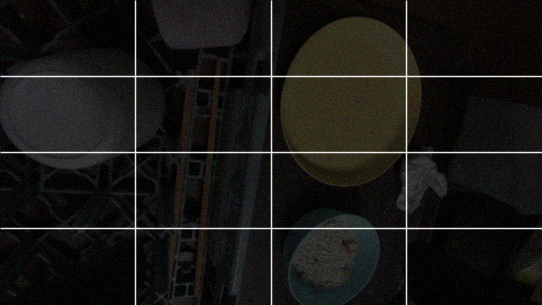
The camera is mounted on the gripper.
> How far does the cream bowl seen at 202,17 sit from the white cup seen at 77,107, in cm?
About 8.5 cm
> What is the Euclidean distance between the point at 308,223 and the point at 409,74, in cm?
About 21.1 cm
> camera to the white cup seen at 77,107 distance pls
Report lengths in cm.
About 14.0 cm
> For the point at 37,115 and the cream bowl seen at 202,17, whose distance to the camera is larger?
The cream bowl seen at 202,17
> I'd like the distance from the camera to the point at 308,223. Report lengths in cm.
About 32.3 cm
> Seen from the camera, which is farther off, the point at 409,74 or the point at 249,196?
The point at 409,74
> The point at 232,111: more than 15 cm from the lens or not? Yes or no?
Yes
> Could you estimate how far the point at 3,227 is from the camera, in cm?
About 23.2 cm
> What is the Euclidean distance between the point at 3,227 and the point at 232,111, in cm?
About 21.1 cm
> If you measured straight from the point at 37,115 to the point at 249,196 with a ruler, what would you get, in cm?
About 13.3 cm
